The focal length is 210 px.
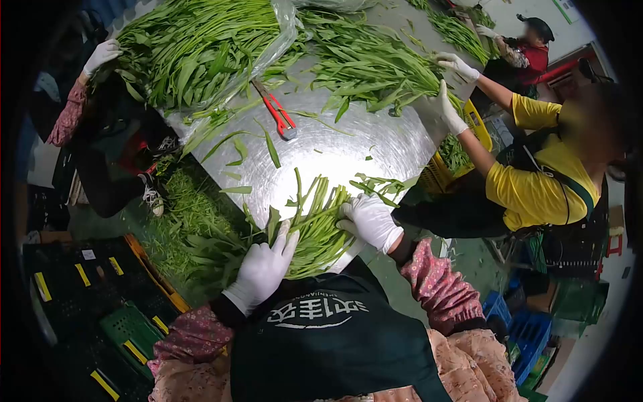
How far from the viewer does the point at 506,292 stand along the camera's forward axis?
171.7 centimetres

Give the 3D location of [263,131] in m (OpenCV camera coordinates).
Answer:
(-0.152, -0.166, 0.450)

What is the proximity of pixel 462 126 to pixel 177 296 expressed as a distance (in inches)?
60.77

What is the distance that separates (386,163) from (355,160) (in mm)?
83

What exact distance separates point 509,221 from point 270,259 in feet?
2.22

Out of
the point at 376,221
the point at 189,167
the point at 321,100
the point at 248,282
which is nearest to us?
the point at 248,282

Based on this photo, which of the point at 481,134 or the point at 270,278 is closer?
the point at 270,278

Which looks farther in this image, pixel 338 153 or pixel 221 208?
pixel 221 208

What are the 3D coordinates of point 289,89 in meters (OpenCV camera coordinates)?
(-0.098, -0.290, 0.473)

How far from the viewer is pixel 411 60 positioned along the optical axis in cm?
41.8

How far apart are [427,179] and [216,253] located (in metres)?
1.04

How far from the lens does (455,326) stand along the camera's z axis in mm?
244

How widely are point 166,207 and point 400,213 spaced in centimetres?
135.7

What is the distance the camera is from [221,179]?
16.58 inches

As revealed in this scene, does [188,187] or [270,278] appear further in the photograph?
[188,187]

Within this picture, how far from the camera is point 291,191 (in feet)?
1.49

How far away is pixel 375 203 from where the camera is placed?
0.38 m

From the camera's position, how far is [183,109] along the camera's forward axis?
0.39m

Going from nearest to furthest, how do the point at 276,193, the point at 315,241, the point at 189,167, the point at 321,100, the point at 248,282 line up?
the point at 248,282 → the point at 315,241 → the point at 276,193 → the point at 321,100 → the point at 189,167

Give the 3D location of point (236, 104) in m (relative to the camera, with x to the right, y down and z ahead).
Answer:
(-0.231, -0.245, 0.442)

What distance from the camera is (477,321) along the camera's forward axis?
230 millimetres

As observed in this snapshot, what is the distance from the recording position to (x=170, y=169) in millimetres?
896

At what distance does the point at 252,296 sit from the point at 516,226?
0.73 m
